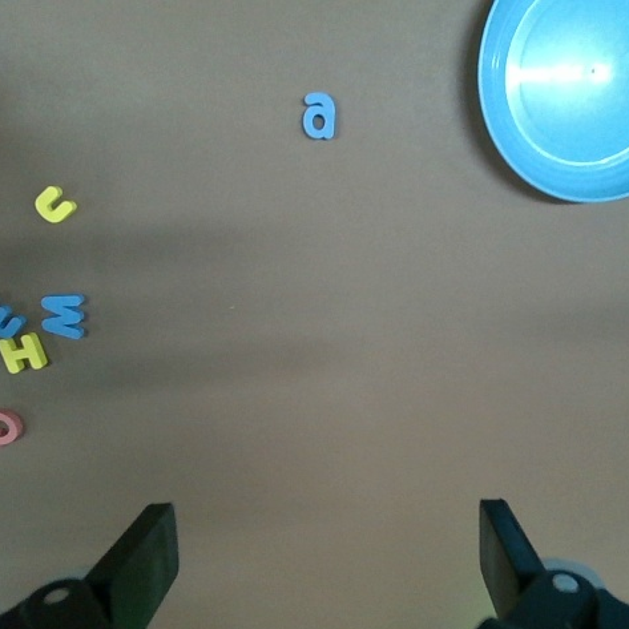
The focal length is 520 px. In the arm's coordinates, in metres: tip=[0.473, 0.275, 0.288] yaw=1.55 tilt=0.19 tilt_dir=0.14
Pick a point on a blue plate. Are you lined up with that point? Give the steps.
Blue plate: at (601, 92)
Where the gripper would land: (335, 288)
Offset right in the picture ≈ 0.211 m
Offset up in the picture ≈ 0.154 m
Picture right, in the arm's axes = (cos(yaw), sin(yaw)) = (cos(1.55), sin(1.55)) = (0.021, 1.000)
Picture up, in the arm's axes = (-sin(yaw), cos(yaw)) = (-1.000, 0.021)
Move = offset right * picture right + offset up * picture up = 0.211 * (0.021, 1.000) + 0.154 * (-1.000, 0.021) = (-0.150, 0.214) m
Goal = tip + move = (0.473, 0.275) + (-0.150, 0.214) = (0.323, 0.489) m
Distance to move = sqrt((-0.150)^2 + 0.214^2) = 0.261 m
Lined up (within 0.02 m)? 0.261 >= 0.02, so no
